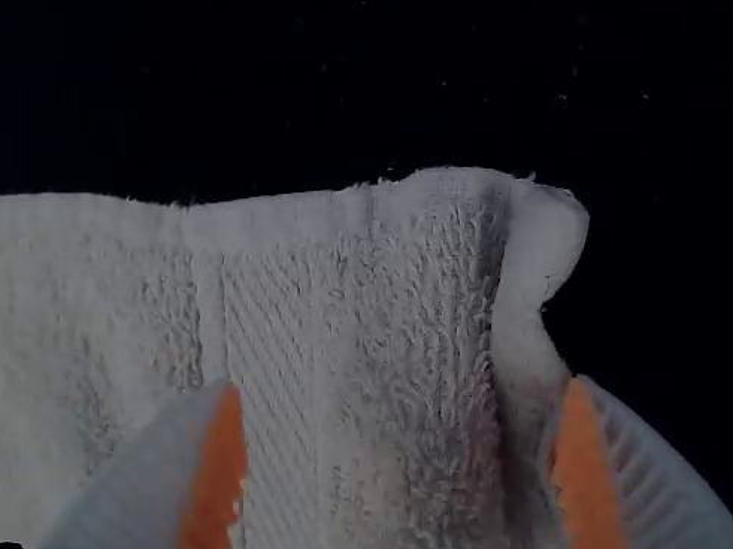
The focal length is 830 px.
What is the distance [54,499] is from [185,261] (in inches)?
2.56

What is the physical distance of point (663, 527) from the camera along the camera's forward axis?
104 millimetres

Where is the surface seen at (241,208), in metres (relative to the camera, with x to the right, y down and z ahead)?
(-0.022, -0.011, 0.140)

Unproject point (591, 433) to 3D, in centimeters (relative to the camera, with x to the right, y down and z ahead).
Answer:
(3.5, 2.5, 12.2)

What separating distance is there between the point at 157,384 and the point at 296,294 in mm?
34

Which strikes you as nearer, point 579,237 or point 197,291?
point 579,237

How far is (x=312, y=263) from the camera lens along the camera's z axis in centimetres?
13.5

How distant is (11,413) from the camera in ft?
0.55

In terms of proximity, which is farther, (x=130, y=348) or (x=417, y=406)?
(x=130, y=348)

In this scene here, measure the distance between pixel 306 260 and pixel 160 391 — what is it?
39 mm

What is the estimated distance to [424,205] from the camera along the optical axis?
12.7 centimetres

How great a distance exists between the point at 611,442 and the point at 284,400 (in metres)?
0.06

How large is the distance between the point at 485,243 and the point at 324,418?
0.129 feet

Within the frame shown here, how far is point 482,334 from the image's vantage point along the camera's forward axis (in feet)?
0.41

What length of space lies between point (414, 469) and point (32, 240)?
93mm

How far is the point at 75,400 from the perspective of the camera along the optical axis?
0.16 metres

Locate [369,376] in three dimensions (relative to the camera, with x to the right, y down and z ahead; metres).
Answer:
(0.000, 0.016, 0.131)

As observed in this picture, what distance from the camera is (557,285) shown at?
12.0cm

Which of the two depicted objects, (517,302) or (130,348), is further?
(130,348)

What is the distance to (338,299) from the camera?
13.3cm

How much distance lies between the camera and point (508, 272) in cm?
12.2
